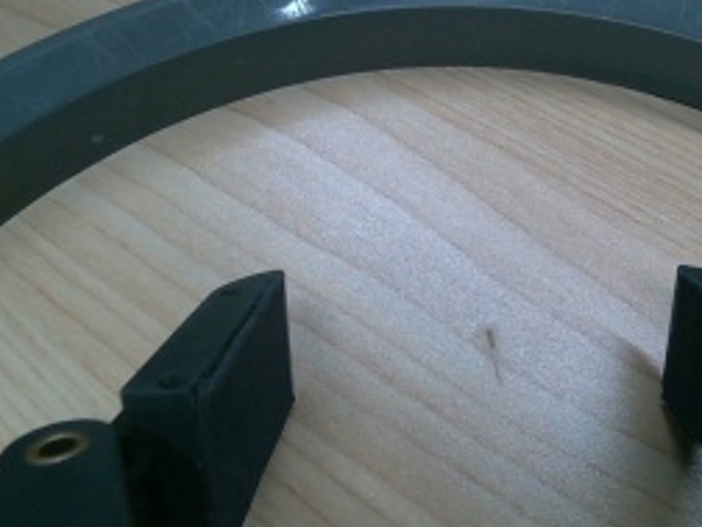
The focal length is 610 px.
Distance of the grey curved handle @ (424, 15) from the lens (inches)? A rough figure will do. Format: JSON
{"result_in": 5}
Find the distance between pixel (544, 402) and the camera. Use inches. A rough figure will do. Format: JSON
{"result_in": 4}
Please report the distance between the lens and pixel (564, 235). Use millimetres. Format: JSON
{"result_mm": 117}
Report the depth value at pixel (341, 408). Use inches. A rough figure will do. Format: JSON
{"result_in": 4}
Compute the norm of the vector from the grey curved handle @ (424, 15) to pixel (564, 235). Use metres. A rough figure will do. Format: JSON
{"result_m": 0.06}
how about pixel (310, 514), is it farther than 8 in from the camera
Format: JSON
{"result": false}
